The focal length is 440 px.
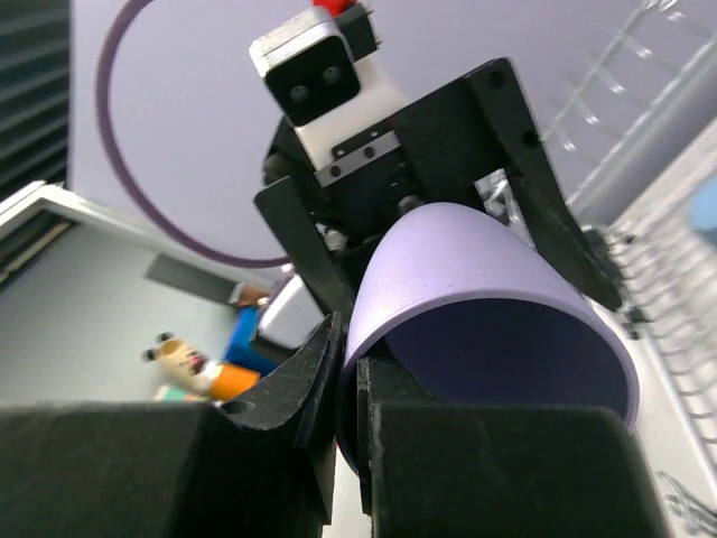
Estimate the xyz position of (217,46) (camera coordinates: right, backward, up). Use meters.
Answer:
(-0.211, -0.618, 0.311)

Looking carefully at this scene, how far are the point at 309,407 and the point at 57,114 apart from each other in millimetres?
3569

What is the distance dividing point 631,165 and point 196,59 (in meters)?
0.62

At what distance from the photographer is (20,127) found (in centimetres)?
261.5

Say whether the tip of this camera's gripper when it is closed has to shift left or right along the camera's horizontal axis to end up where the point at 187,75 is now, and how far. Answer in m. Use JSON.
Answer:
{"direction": "left", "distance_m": 0.261}

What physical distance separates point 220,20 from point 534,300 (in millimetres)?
650

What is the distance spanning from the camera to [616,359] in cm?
11.3

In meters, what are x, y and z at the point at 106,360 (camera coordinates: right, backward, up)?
(-1.682, -2.820, -0.606)

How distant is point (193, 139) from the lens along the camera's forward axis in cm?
71.3

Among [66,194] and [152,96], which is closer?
[152,96]

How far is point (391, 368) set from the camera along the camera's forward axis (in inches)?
3.67

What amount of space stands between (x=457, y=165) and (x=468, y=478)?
0.678 ft

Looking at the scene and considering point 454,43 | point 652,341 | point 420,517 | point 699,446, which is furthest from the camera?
point 454,43

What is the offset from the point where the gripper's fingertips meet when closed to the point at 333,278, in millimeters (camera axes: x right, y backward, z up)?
(-10, -55, 13)

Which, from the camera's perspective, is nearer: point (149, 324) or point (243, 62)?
point (243, 62)

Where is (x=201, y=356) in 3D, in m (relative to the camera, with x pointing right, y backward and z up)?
(-1.031, -2.724, -0.561)

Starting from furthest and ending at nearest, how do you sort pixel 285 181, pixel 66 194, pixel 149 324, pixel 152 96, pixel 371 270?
1. pixel 149 324
2. pixel 66 194
3. pixel 152 96
4. pixel 285 181
5. pixel 371 270

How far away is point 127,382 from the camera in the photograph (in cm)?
274.5

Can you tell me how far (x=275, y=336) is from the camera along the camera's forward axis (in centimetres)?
52.3

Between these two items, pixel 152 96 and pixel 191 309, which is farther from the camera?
pixel 191 309

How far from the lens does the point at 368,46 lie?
21.0 cm

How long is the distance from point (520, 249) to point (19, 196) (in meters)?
0.95

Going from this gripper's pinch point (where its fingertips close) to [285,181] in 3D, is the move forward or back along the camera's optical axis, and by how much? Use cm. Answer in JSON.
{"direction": "forward", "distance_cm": 6.1}

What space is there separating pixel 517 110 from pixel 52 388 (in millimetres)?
3259

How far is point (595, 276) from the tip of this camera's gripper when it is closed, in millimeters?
96

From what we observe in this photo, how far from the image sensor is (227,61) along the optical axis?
2.062 ft

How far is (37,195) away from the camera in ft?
2.62
